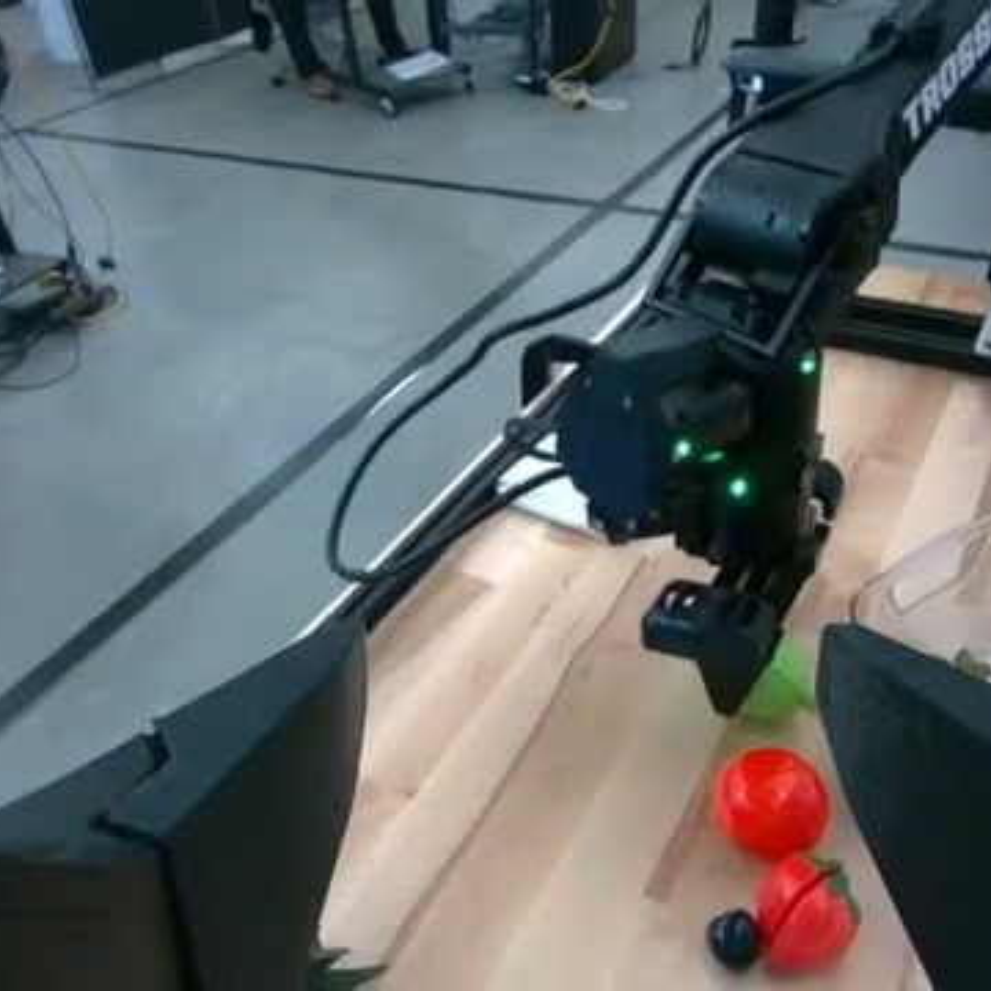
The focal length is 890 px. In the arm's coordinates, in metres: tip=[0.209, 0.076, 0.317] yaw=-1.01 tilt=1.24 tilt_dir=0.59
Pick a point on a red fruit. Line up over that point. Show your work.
Red fruit: pixel (772, 799)
Going straight down, the gripper lands: below the picture
Gap right in the picture ≈ 0.078 m
Gap up in the picture ≈ 0.155 m
Picture right, in the arm's axes = (cos(yaw), sin(yaw)) = (cos(-1.01), sin(-1.01)) = (0.532, -0.847)
Picture up, in the arm's axes = (-sin(yaw), cos(yaw)) = (0.847, 0.532)
Move = gap right × picture right + gap up × picture up = 0.078 × (0.532, -0.847) + 0.155 × (0.847, 0.532) = (0.173, 0.016) m
Goal = tip + move = (0.209, 0.076) + (0.173, 0.016) = (0.382, 0.092) m
Length of the move = √(0.173² + 0.016²) = 0.174 m
Lined up before moving (within 0.02 m)? 0.174 ≥ 0.02, so no
